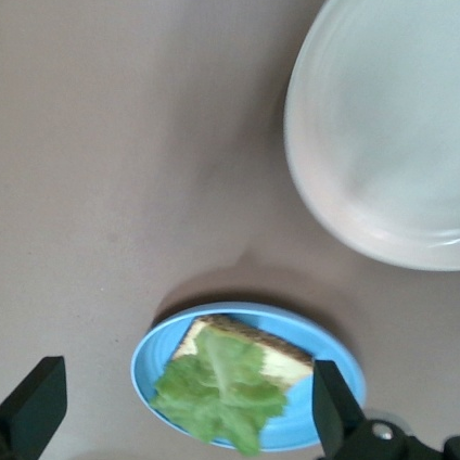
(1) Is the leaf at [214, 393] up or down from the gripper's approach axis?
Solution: Down
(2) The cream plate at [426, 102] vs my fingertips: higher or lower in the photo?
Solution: Higher
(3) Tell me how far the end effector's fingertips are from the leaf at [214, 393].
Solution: Roughly 21.1 centimetres
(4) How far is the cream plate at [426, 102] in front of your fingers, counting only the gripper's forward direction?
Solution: Roughly 7.6 centimetres
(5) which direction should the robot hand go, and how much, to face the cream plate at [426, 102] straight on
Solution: Right 12.4 centimetres and up 11.3 centimetres
